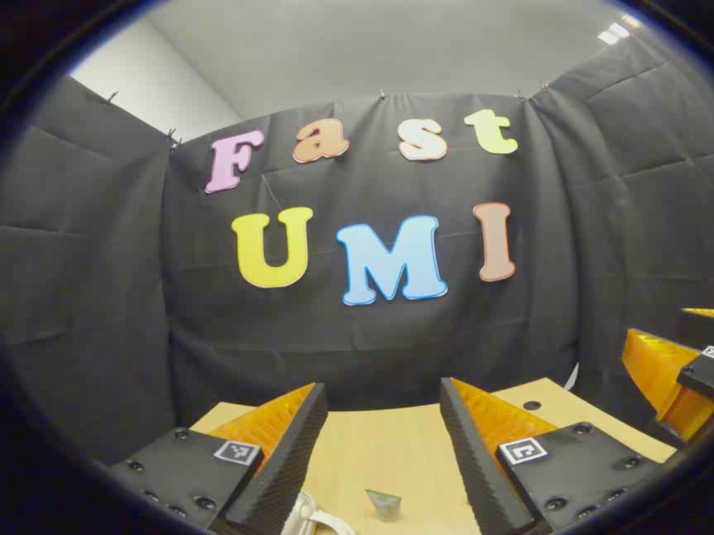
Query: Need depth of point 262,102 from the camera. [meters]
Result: 2.593
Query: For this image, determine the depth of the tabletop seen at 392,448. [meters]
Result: 0.553
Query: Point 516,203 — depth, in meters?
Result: 0.954
